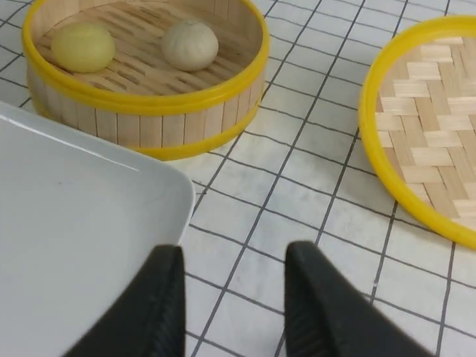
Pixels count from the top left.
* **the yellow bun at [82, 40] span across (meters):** 0.06
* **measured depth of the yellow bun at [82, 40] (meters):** 0.52
